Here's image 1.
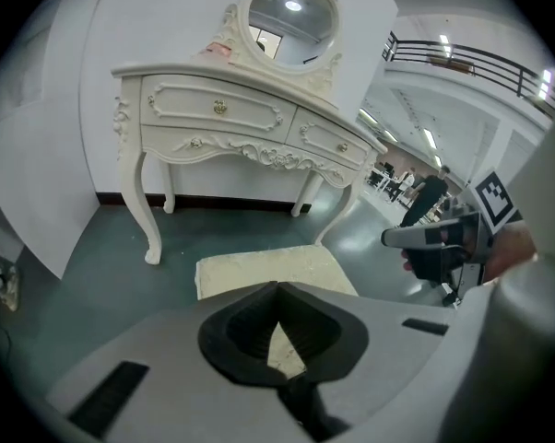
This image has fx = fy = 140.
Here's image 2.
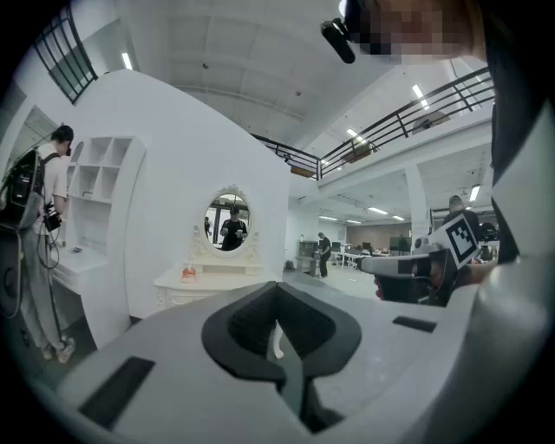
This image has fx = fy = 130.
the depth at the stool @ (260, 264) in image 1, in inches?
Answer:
11.2 inches.
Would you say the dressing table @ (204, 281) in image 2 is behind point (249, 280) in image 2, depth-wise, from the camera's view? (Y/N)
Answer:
N.
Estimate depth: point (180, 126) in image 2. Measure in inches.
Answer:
41.5 inches.
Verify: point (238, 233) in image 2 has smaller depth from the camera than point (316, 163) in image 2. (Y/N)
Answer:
Y.
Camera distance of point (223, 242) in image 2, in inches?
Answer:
47.8 inches.
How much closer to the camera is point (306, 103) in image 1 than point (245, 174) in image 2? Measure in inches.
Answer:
40.1 inches.
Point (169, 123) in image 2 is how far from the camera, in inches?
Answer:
39.4 inches.
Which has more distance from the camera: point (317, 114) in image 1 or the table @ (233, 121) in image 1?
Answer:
Point (317, 114) in image 1.
